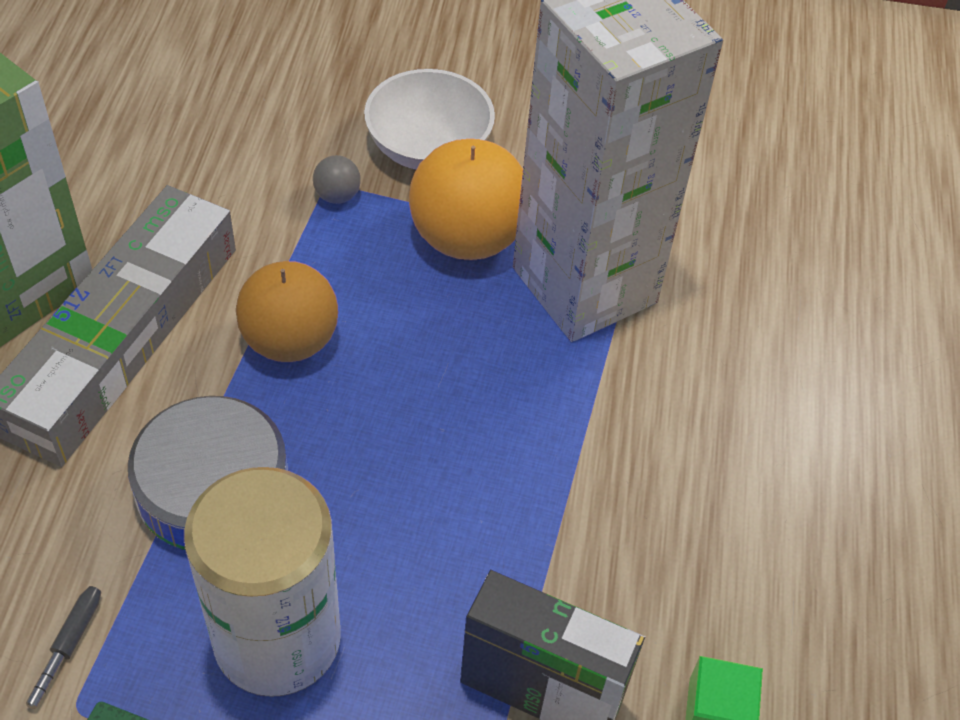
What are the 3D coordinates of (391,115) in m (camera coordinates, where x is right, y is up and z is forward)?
(-0.061, 0.169, 0.917)

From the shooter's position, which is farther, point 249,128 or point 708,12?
point 708,12

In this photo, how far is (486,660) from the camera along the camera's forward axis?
65.0 cm

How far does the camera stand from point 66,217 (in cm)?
77.6

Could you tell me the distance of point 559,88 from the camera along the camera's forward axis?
27.67 inches

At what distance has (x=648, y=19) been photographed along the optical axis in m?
0.677

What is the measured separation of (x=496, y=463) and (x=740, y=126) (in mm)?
336

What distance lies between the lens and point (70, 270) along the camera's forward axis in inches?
31.75

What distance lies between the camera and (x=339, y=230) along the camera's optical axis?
0.866 metres

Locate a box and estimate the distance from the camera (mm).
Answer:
[609, 153], 692 mm

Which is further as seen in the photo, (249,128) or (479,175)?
(249,128)

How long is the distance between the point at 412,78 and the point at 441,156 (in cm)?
12.3

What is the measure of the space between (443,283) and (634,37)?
9.16 inches

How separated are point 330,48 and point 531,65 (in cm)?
14.7

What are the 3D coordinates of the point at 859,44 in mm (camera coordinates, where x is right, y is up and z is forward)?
(286, 238, 1002)

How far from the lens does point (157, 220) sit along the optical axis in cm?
81.3

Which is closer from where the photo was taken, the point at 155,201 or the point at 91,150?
the point at 155,201

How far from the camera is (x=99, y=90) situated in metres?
0.933
